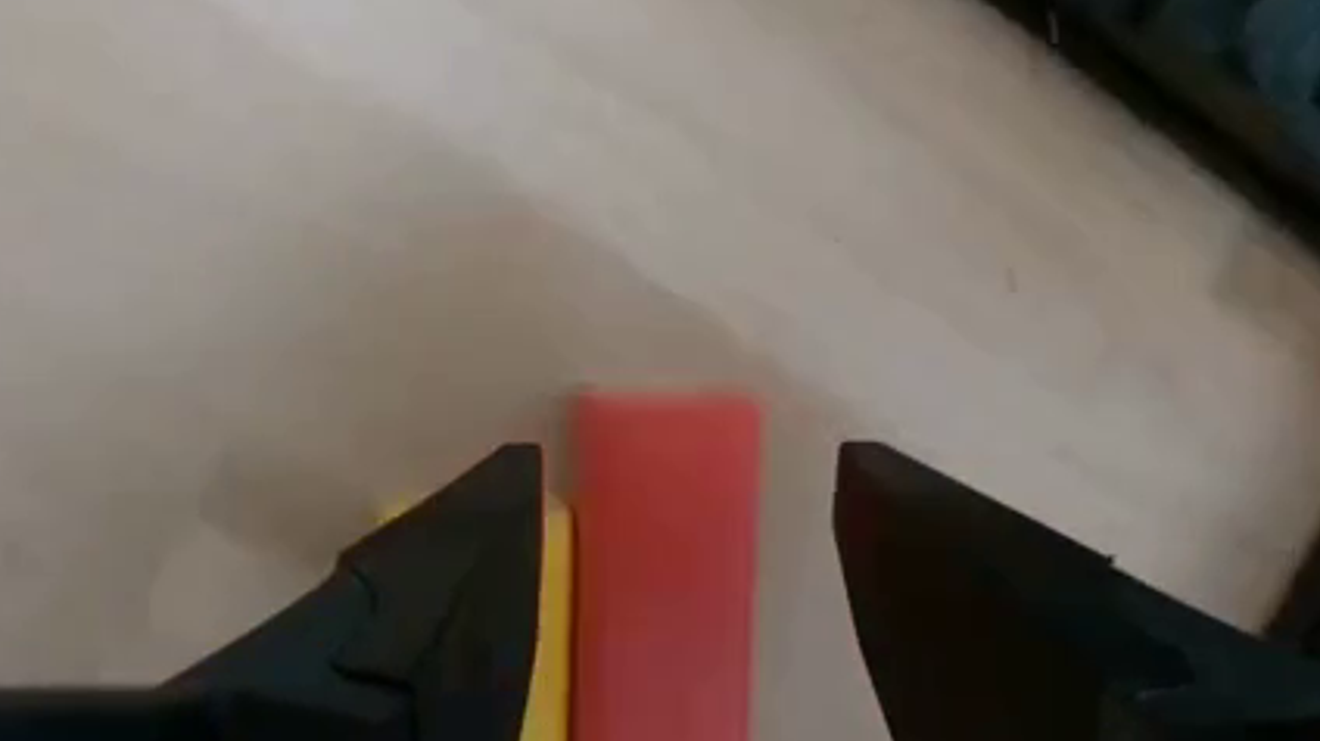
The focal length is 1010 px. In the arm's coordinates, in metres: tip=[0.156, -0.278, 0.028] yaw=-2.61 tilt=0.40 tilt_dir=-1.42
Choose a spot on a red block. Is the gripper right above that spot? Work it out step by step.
Red block: pixel (664, 586)
Where the gripper would land: (648, 447)
Gap right in the image ≈ 0.002 m
Gap up in the image ≈ -0.020 m
Image right, in the arm's axes = (cos(yaw), sin(yaw)) = (cos(-2.61), sin(-2.61)) = (-0.862, -0.507)
Image up, in the arm's axes = (-sin(yaw), cos(yaw)) = (0.507, -0.862)
Move = gap right × image right + gap up × image up = 0.002 × (-0.862, -0.507) + (-0.020) × (0.507, -0.862) = (-0.012, 0.016) m
Target = tip + move = (0.156, -0.278) + (-0.012, 0.016) = (0.144, -0.262) m
Distance to move = √((-0.012)² + 0.016²) = 0.02000 m
Lined up (within 0.02 m)? 0.02000 ≥ 0.02, so no
